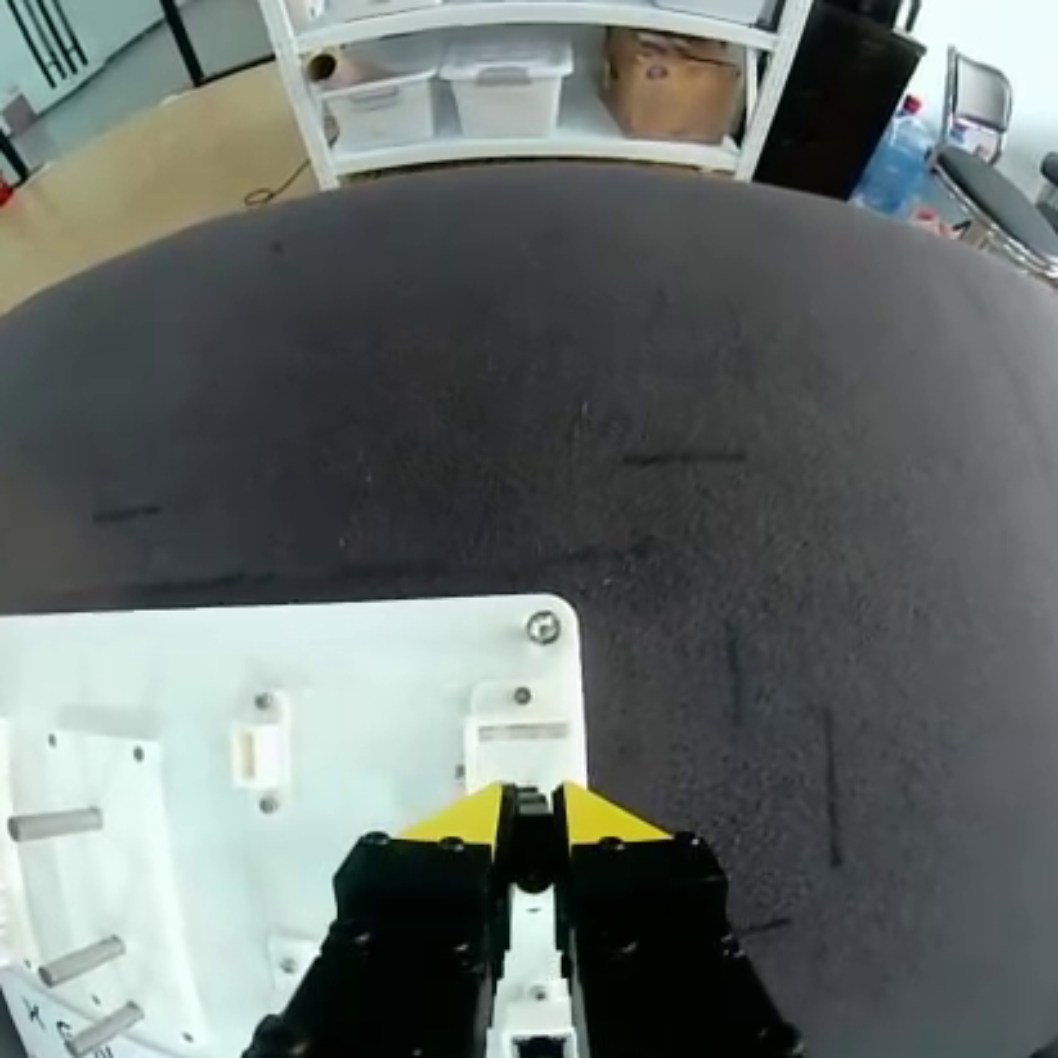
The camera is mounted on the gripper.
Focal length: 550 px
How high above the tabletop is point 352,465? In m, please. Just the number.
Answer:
0.000
